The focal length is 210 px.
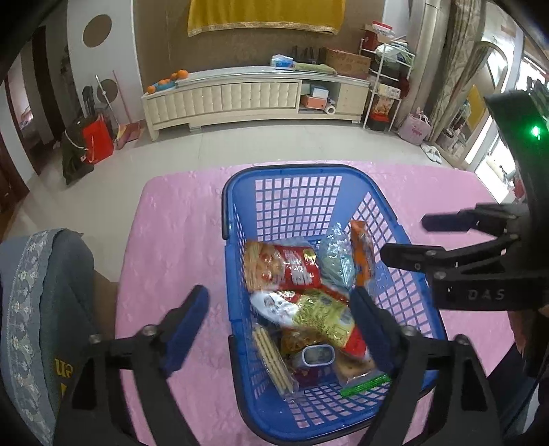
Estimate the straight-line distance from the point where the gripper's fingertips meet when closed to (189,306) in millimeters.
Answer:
59

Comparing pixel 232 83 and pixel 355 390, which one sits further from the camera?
pixel 232 83

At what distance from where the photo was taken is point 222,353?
0.22 m

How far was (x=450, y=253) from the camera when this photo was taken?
0.10m

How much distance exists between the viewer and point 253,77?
107.3 cm

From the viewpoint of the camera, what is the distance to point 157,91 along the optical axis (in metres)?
1.05

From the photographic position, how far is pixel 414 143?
59.64 inches

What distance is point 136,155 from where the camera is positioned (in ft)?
3.84

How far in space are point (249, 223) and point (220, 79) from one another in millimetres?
1255

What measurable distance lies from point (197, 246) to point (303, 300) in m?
0.18

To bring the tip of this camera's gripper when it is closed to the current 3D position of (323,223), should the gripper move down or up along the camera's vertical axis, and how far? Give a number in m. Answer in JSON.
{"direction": "up", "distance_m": 0.044}

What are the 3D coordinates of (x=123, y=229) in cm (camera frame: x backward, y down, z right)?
(-83.2, -0.8, -76.0)

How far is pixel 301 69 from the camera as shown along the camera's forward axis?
3.841 ft

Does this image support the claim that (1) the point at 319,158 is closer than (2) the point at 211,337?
No

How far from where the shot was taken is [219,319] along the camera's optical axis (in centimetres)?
24.6

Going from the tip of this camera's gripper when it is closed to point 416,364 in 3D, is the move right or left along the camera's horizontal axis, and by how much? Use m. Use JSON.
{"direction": "right", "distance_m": 0.048}

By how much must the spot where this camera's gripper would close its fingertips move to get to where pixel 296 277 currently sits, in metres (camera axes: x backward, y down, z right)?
(-0.102, 0.018, 0.022)

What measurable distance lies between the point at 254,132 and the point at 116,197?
99.4cm

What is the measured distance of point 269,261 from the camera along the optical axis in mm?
239

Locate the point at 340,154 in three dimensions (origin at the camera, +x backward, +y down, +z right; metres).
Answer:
(-1.255, -0.488, 0.404)

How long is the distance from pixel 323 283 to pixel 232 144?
1223mm

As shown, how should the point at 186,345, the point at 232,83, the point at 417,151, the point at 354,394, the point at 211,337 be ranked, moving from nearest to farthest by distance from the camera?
1. the point at 186,345
2. the point at 354,394
3. the point at 211,337
4. the point at 232,83
5. the point at 417,151

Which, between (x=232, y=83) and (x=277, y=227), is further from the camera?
(x=232, y=83)

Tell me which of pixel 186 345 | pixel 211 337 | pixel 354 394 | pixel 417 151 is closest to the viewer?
pixel 186 345

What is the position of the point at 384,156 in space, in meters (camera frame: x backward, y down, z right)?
(-1.312, -0.536, 0.768)

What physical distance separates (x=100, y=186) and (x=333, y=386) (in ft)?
5.03

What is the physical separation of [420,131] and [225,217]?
1.99 meters
